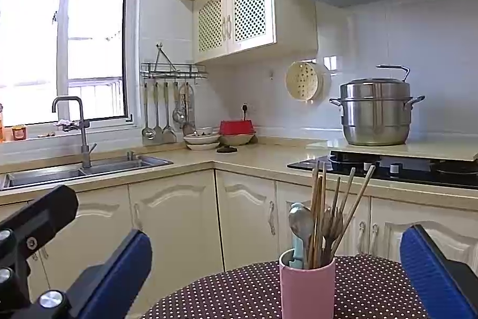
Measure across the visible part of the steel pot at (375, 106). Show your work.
Physical size ≈ 27.8 cm
Opposite edges: (343, 129), (410, 93)
Size in the image = √((410 - 343)² + (129 - 93)²) = 76 px
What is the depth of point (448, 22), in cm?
112.0
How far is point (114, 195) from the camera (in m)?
1.136
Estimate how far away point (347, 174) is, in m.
1.096
